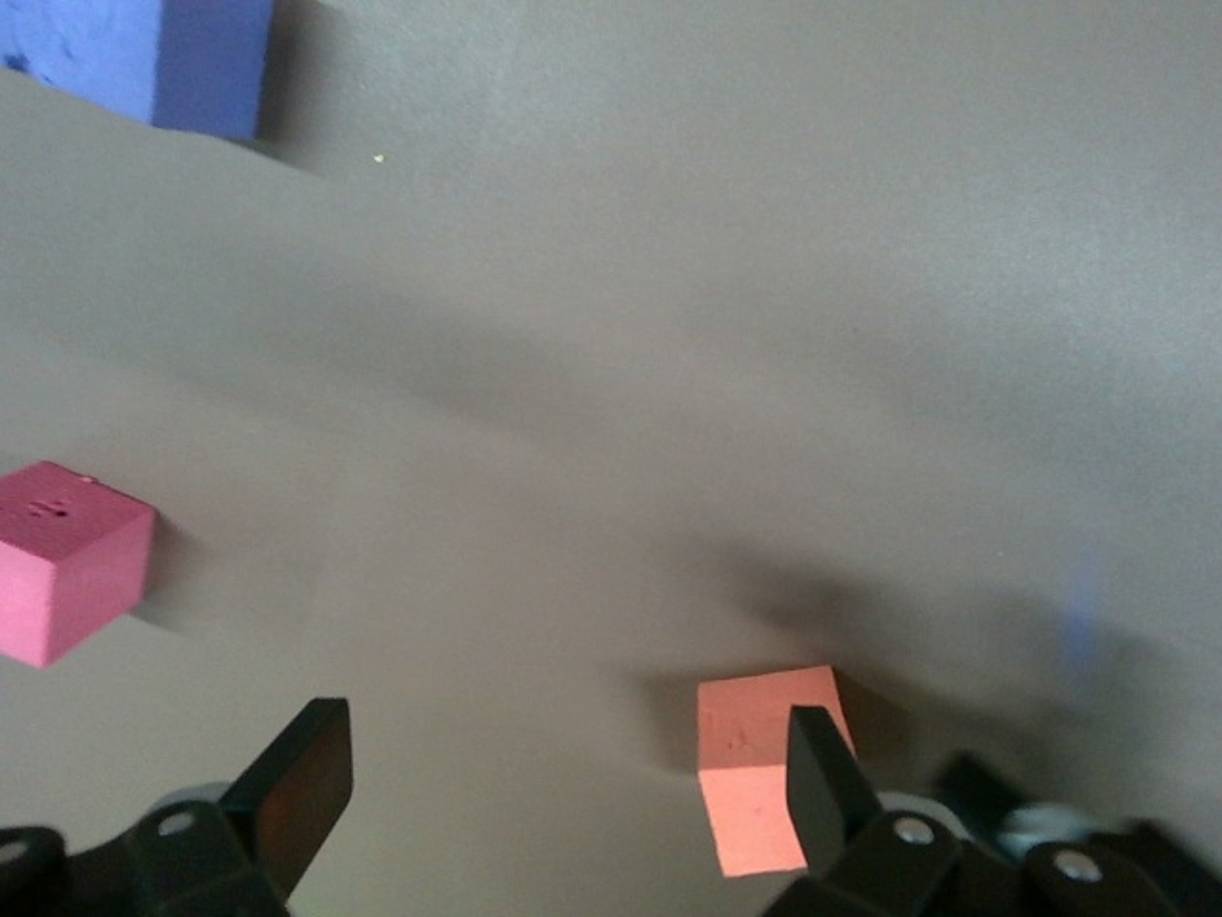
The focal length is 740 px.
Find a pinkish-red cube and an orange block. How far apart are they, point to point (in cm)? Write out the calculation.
Pinkish-red cube: at (67, 556), depth ≈ 31.4 cm
Orange block: at (764, 784), depth ≈ 29.1 cm
Difference across the image ≈ 30.6 cm
Depth difference = 31.4 - 29.1 = 2.3 cm
Straight-line distance = sqrt(difference across the image^2 + depth difference^2) = sqrt(30.6^2 + 2.3^2) = 30.7 cm
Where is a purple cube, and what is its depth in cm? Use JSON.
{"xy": [172, 60], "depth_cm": 23.9}
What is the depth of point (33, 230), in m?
0.319
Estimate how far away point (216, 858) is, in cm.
9.5
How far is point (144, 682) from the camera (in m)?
0.400
